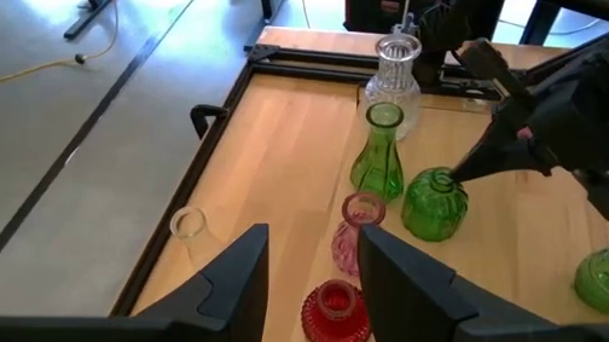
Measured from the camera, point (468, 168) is 39.9 cm away.
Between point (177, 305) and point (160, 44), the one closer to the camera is point (177, 305).
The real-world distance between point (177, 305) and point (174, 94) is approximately 226.4 cm.
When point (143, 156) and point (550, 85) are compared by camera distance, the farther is point (143, 156).
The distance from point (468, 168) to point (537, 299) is 26.7 cm.
